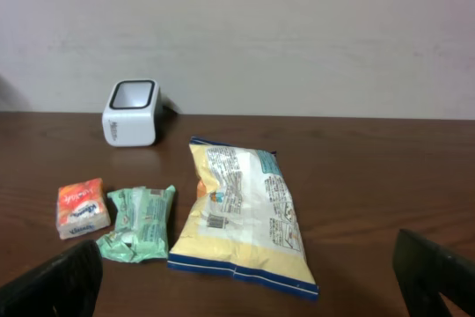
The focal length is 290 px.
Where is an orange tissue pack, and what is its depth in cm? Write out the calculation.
Pixel: (82, 214)
Endpoints: (56, 214), (104, 203)
Size in pixels = sqrt((104 - 56)^2 + (214 - 203)^2) = 49 px
Physical size: about 5.3 cm
Distance from the camera = focal length * physical size / size in pixels = 290 * 5.3 / 49 = 31.4 cm
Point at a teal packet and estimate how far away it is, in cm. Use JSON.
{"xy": [135, 243], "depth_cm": 27.6}
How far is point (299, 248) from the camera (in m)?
0.257
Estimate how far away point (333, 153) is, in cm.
47.0
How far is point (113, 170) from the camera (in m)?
0.440
